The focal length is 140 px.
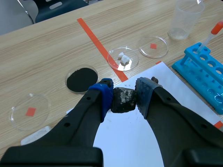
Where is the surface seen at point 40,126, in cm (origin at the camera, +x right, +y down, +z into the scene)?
(-16.8, 9.4, 31.4)

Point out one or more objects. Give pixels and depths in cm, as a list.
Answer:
- paper (132, 139): 29.4 cm

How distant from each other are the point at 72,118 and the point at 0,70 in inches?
17.67

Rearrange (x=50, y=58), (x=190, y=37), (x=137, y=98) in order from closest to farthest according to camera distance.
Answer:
(x=137, y=98) → (x=50, y=58) → (x=190, y=37)

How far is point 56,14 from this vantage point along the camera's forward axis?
104.8 centimetres

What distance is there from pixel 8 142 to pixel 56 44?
307mm

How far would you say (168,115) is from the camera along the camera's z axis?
3.67 inches

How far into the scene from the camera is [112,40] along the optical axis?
451mm

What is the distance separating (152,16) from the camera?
1.678 feet

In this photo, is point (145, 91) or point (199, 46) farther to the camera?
point (199, 46)

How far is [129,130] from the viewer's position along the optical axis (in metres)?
0.303

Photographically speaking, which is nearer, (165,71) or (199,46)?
(199,46)

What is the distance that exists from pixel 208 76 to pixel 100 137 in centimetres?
30.9

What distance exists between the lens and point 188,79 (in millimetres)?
351

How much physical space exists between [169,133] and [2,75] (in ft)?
1.547

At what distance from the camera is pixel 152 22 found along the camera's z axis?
0.492 metres

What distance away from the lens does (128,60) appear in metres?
0.394

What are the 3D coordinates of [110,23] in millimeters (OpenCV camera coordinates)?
(-8, -230, 497)
